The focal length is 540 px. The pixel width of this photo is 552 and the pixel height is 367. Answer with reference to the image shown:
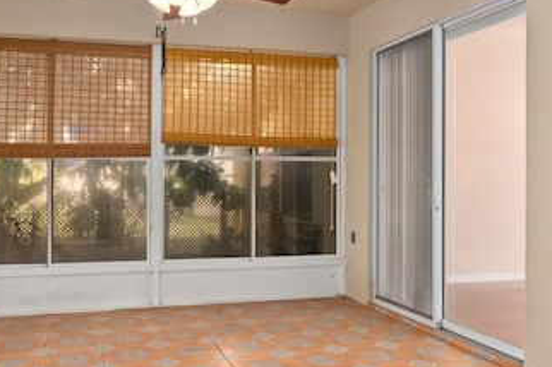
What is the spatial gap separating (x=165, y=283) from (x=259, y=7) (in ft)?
9.54

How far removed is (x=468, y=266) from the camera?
6.63 m

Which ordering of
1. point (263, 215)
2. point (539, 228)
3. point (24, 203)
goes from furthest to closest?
point (263, 215)
point (24, 203)
point (539, 228)

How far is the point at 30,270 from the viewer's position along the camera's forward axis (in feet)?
15.7

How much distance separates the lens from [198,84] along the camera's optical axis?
5.30m

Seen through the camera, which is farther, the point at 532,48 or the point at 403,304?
the point at 403,304

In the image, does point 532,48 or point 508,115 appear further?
point 508,115

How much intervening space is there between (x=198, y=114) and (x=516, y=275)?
13.7ft

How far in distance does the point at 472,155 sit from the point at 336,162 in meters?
1.67

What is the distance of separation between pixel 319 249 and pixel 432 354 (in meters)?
2.02

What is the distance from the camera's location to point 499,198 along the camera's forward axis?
6.71 metres

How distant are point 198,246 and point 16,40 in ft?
8.71

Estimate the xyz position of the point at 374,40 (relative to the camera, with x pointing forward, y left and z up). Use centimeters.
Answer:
(536, -91, 138)

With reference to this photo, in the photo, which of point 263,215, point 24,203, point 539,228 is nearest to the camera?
point 539,228

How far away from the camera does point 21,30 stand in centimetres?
455

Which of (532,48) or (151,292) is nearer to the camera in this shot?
(532,48)

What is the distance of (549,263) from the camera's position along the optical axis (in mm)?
3550

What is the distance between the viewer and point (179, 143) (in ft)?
17.2

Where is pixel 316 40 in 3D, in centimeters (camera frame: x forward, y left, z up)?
(565, -38, 148)

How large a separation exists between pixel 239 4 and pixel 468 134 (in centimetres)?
305

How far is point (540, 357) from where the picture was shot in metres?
3.60

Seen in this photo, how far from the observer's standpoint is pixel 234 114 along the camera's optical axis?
5.44 m

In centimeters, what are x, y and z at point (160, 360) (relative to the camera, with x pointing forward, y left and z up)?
(367, 82, -123)
